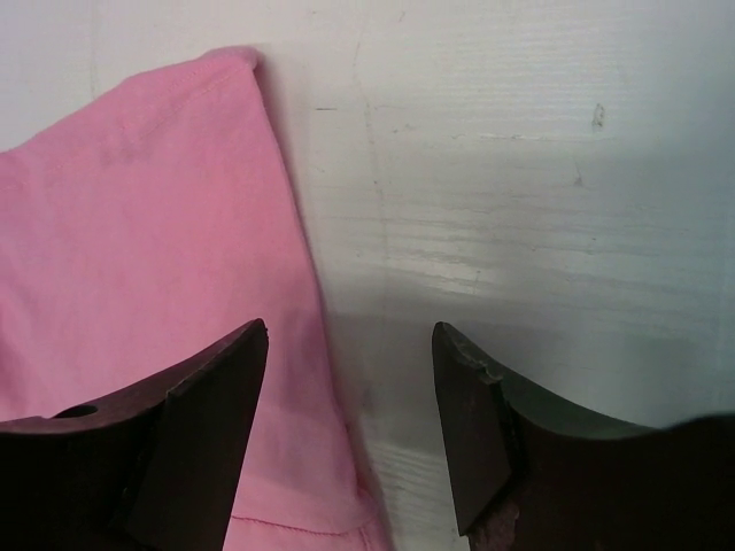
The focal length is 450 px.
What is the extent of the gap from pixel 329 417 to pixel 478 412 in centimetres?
8.2

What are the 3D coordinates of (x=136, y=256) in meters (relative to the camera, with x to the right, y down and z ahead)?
(-0.096, -0.011, 0.185)

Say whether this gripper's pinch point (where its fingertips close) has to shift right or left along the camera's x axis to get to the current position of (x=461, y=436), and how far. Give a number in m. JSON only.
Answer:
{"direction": "right", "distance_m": 0.029}

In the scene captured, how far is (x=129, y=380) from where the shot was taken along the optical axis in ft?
0.62

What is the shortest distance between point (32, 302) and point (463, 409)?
203mm

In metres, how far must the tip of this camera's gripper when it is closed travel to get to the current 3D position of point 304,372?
0.03

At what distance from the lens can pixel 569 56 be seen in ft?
0.43

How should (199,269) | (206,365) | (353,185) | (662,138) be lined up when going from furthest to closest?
(199,269) → (353,185) → (662,138) → (206,365)

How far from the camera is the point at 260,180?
16.5 centimetres

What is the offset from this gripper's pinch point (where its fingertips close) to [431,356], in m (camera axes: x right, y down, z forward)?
(0.027, 0.008, 0.001)

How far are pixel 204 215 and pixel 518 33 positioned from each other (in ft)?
0.41

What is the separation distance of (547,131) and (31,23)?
22.1 cm

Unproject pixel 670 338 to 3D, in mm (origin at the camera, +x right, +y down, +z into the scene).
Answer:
(87, 16, 129)

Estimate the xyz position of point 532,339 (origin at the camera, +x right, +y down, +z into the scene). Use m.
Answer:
(0.051, 0.018, 0.140)

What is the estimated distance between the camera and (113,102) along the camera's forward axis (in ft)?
0.60

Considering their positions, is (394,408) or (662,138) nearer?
(662,138)

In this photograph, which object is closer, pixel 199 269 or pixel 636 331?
pixel 636 331

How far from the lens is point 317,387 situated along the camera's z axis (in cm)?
16.3

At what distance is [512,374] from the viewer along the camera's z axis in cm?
10.0

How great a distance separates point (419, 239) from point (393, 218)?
0.01 m

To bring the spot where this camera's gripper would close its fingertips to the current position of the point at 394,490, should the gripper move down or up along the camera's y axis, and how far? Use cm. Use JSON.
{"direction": "down", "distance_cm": 5.7}

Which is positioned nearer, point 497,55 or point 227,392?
point 227,392

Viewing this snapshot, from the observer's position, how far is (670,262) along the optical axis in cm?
12.7

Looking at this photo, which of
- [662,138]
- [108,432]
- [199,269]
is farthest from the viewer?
[199,269]

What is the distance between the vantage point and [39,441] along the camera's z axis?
0.05 m

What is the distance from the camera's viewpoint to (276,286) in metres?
0.17
